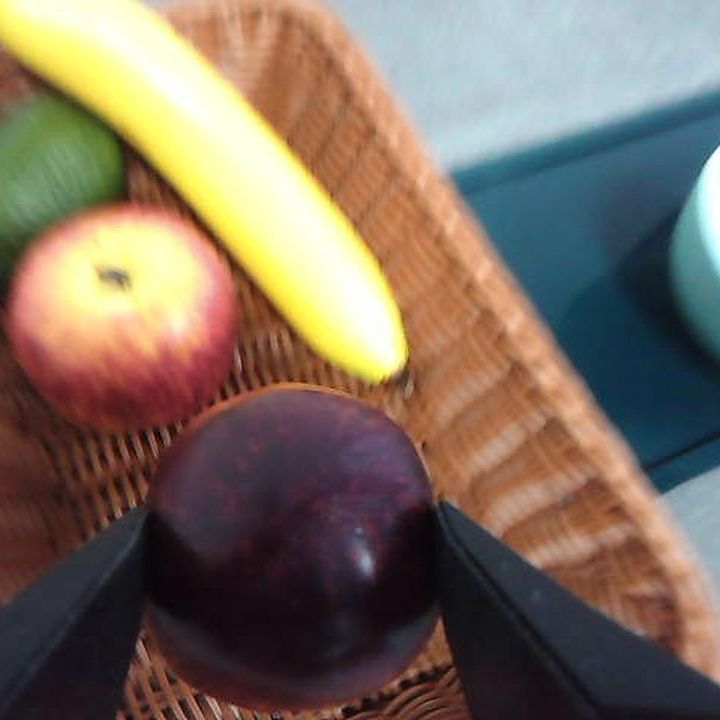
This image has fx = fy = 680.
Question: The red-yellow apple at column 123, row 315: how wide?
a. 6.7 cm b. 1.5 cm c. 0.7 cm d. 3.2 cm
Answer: a

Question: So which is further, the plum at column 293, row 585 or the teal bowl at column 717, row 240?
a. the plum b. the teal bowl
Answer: b

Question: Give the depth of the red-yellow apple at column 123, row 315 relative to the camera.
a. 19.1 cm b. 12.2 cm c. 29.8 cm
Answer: a

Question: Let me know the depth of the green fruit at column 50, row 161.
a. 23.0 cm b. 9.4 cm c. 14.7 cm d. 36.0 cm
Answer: a

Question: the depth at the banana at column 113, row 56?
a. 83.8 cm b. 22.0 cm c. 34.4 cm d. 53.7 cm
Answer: b

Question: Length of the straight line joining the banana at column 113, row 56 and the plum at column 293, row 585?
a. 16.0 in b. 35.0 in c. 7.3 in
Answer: c

